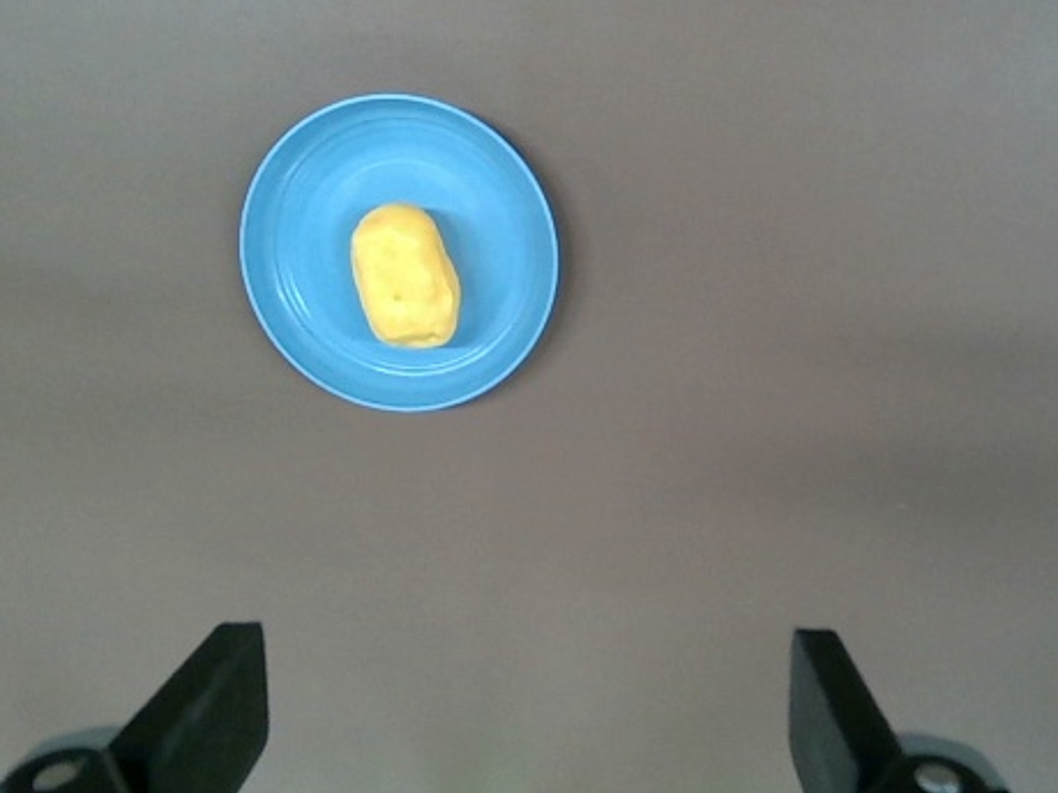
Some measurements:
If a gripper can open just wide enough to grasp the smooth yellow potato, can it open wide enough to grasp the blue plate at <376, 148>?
no
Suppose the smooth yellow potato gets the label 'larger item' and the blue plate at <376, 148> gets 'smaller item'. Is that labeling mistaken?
yes
